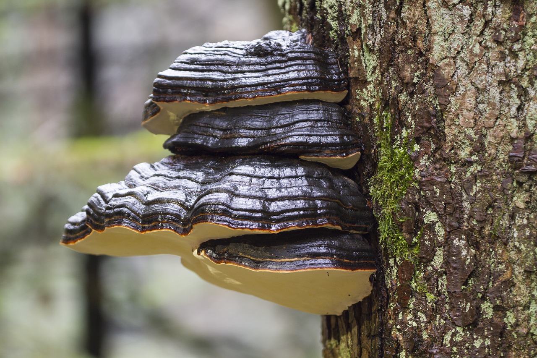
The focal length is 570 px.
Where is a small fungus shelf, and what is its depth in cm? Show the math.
Pixel: (243, 78)
Edges: (149, 99), (337, 61)
Apparent size = sqrt((337 - 149)**2 + (99 - 61)**2) = 192 px
Real size ~ 13.6 cm
Depth = focal length * real size / apparent size = 570 * 13.6 / 192 = 40.4 cm
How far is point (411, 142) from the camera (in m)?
0.378
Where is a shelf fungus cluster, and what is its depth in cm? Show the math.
Pixel: (246, 177)
Edges: (149, 99), (370, 286)
Apparent size = sqrt((370 - 149)**2 + (286 - 99)**2) = 289 px
Real size ~ 19.8 cm
Depth = focal length * real size / apparent size = 570 * 19.8 / 289 = 39.1 cm
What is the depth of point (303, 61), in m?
0.397
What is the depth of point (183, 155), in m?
0.433
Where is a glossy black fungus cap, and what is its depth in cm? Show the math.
Pixel: (212, 205)
Edges: (68, 222), (358, 189)
Apparent size = sqrt((358 - 68)**2 + (222 - 189)**2) = 292 px
Real size ~ 19.3 cm
Depth = focal length * real size / apparent size = 570 * 19.3 / 292 = 37.7 cm
